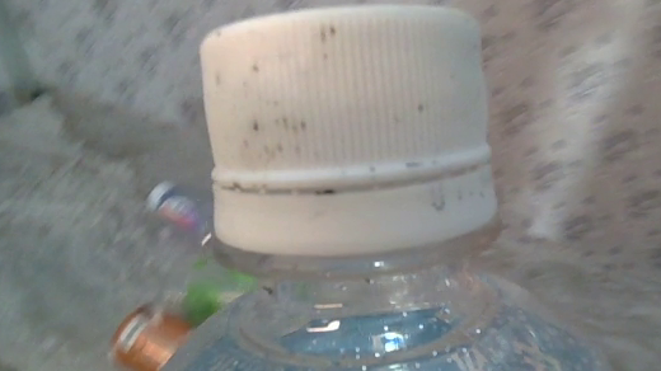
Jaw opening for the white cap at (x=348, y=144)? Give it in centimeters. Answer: Just about 4.9 cm.
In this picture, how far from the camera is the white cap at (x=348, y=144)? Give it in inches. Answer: Somewhere near 3.0 in.
